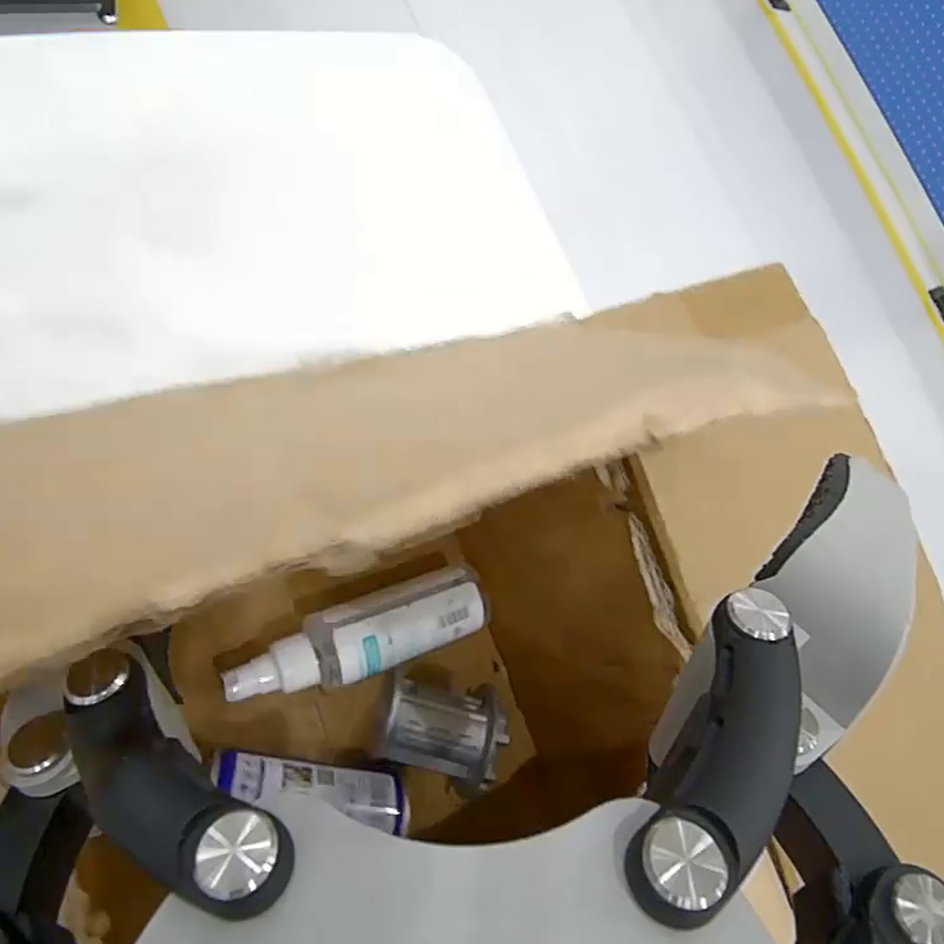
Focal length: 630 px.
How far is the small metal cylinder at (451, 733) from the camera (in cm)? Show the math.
Physical size ≈ 6.7 cm
Edges: (384, 714), (503, 749)
Apparent size = √((503 - 384)² + (749 - 714)²) = 124 px
Distance = focal length · physical size / apparent size = 630 · 6.7 / 124 = 34.0 cm
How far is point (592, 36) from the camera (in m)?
1.811
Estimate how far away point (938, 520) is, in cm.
189.5
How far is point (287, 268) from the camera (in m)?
0.383
